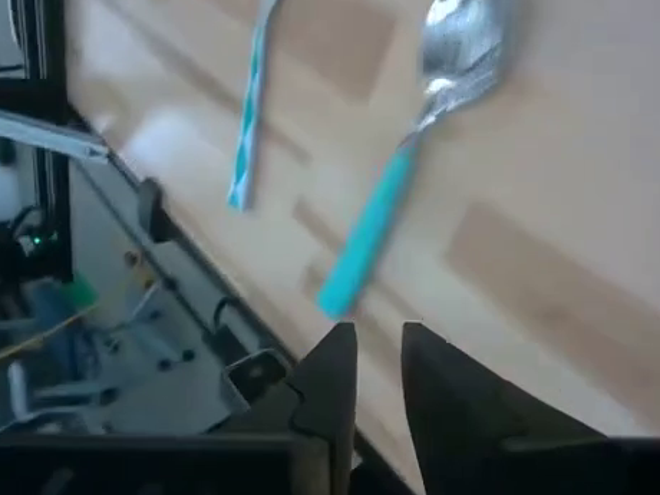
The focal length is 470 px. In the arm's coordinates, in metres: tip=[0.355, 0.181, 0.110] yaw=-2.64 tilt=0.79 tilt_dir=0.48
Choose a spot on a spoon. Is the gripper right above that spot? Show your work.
Spoon: at (405, 157)
Spot straight below the gripper: (569, 237)
Offset right in the image: about -0.075 m
Offset up in the image: about 0.026 m
Image right, in the arm's axes = (cos(yaw), sin(yaw)) = (cos(-2.64), sin(-2.64)) = (-0.877, -0.481)
Image up, in the arm's axes = (-sin(yaw), cos(yaw)) = (0.481, -0.877)
Move = offset right * image right + offset up * image up = -0.075 * (-0.877, -0.481) + 0.026 * (0.481, -0.877) = (0.078, 0.013) m
Goal = tip + move = (0.355, 0.181) + (0.078, 0.013) = (0.433, 0.194) m
Length of the move = sqrt(0.078^2 + 0.013^2) = 0.079 m
Lined up (within 0.02 m)? 0.079 >= 0.02, so no
